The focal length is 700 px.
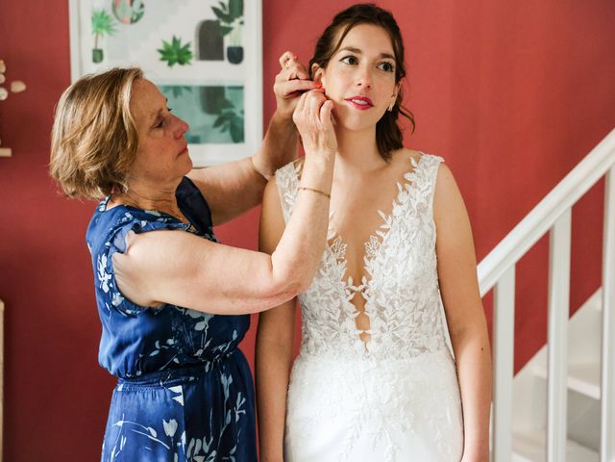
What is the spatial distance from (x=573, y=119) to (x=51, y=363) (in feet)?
7.38

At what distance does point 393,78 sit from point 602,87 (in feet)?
5.71

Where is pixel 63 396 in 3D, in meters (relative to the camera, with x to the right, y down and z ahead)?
(-0.85, 0.58, 2.46)

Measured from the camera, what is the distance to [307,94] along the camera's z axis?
1489 mm

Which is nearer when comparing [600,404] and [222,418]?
[222,418]

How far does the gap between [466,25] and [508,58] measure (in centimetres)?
22

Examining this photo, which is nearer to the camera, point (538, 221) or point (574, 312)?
point (538, 221)

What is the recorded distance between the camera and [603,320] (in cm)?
218

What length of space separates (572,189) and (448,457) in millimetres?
971

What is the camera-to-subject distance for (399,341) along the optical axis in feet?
5.18

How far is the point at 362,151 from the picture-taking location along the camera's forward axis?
1.63 m

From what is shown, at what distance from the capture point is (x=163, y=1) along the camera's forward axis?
2428mm

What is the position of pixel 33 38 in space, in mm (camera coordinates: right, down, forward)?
(-901, -633, 2311)

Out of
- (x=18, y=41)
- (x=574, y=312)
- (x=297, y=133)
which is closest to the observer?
(x=297, y=133)

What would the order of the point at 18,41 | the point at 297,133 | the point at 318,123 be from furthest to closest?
the point at 18,41 → the point at 297,133 → the point at 318,123

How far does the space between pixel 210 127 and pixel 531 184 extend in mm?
1344

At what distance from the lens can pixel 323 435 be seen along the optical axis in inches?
61.2

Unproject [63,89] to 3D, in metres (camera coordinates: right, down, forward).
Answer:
(-0.81, -0.47, 2.35)

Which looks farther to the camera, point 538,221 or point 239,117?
point 239,117

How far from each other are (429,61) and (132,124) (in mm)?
1658

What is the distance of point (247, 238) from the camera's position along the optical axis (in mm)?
2613

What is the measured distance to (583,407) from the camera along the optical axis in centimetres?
272

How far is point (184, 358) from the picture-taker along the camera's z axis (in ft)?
4.70
